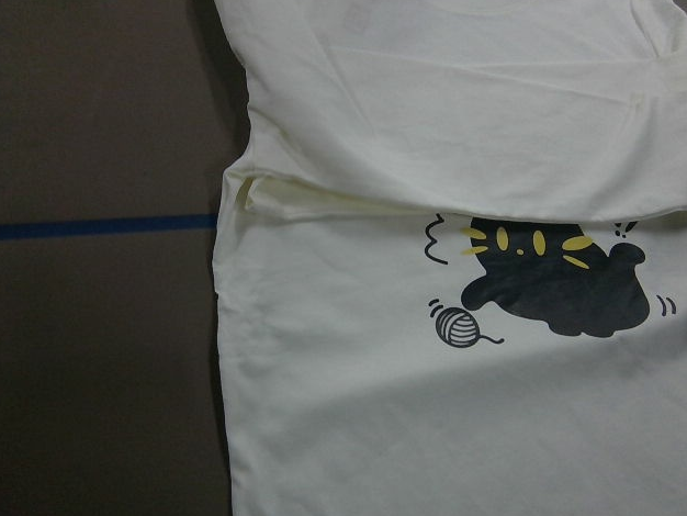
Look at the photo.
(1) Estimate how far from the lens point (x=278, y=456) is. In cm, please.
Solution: 29.6 cm.
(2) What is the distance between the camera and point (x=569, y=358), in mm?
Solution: 359 mm.
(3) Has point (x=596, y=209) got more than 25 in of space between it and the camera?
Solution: No.
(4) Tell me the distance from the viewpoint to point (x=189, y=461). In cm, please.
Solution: 28.6 cm.
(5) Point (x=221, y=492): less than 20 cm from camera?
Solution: No.
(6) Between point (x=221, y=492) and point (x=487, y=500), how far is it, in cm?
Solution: 16.2 cm.
